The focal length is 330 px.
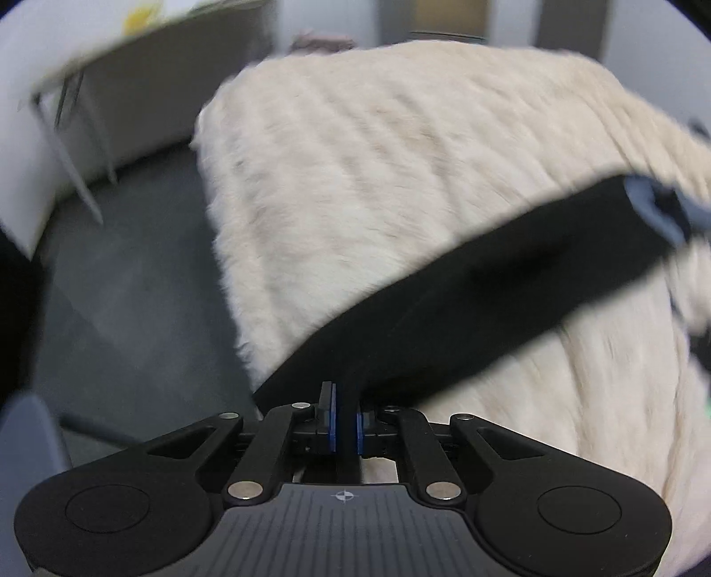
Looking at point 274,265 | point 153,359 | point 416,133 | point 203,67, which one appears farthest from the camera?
point 203,67

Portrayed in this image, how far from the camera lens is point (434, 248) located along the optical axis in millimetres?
287

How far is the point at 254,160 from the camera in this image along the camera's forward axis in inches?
14.41

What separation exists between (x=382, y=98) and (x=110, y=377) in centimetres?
97.2

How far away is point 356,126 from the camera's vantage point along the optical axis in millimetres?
397

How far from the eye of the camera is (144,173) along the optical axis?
129.7cm

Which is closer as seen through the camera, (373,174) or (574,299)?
(574,299)

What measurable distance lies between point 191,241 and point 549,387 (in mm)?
1103

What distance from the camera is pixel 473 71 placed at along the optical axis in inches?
19.55

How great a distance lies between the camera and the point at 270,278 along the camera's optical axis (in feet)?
0.97

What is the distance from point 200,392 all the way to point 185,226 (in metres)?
0.64

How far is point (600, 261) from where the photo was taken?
0.24m

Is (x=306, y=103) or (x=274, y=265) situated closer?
(x=274, y=265)

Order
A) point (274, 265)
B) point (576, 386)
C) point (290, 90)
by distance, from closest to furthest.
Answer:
point (576, 386) < point (274, 265) < point (290, 90)

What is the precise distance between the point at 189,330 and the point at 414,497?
91.5 centimetres

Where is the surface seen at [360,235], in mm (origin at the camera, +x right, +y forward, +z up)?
(14, 290, 72)

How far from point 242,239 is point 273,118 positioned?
0.749ft

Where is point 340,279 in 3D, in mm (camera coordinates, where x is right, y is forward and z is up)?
(-3, 271, 30)

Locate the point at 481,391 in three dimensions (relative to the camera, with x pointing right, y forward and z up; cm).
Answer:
(9.6, 21.8, -5.2)

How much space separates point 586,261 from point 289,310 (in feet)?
0.90

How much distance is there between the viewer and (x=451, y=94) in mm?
444

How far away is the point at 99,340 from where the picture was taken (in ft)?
2.80

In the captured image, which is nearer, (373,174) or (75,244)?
(373,174)
